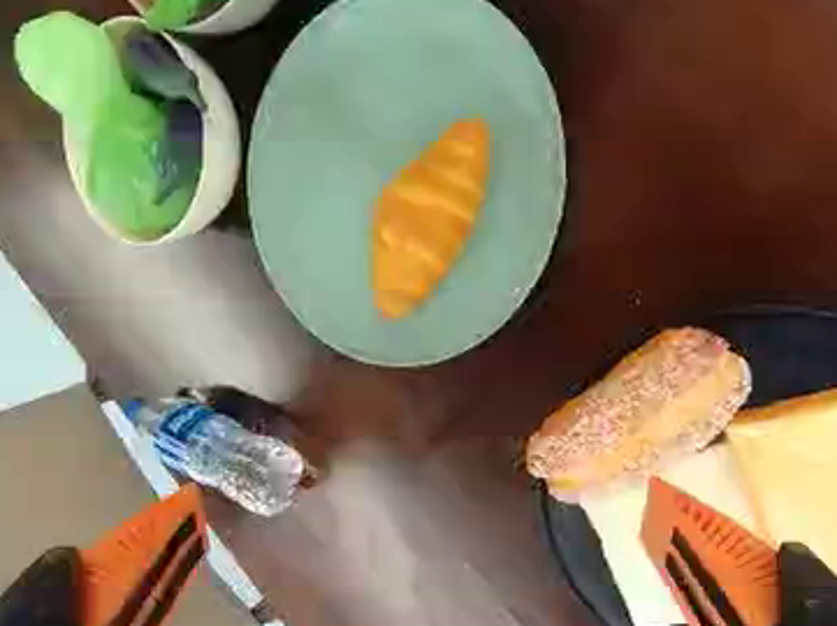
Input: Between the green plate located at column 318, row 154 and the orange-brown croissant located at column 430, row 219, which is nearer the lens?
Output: orange-brown croissant
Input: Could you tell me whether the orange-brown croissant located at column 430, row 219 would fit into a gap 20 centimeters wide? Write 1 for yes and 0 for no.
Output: 1
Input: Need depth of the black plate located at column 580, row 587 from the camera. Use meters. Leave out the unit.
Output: 0.396
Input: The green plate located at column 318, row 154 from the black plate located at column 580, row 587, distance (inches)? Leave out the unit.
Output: 14.7
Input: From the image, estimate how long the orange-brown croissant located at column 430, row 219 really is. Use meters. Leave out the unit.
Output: 0.130
